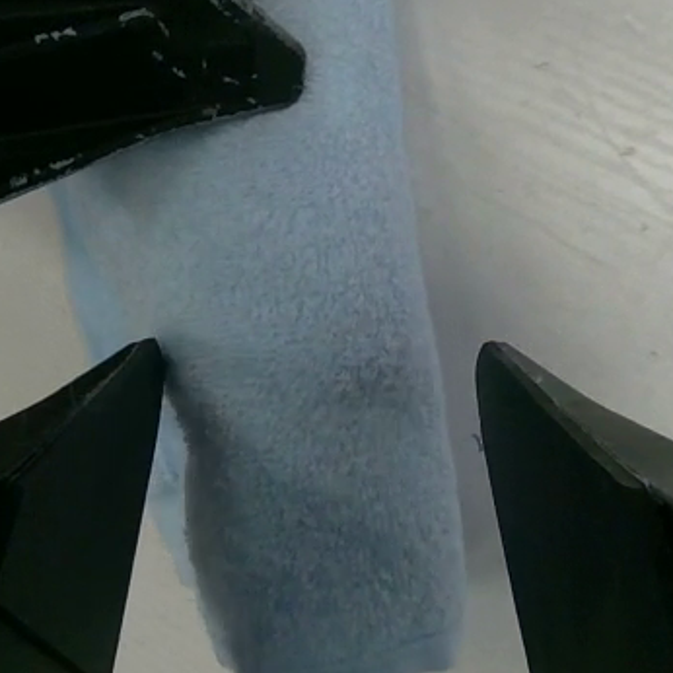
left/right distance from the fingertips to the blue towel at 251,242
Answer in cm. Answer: 1.3 cm left.
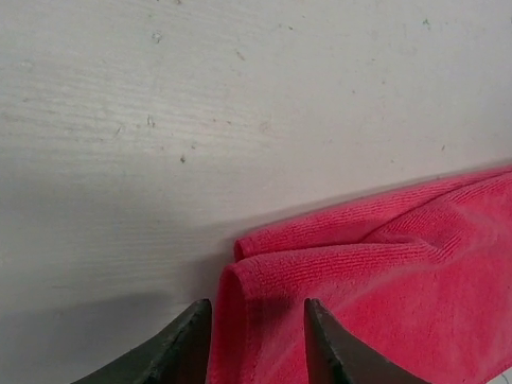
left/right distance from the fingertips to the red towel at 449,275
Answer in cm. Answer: 10.7 cm right.
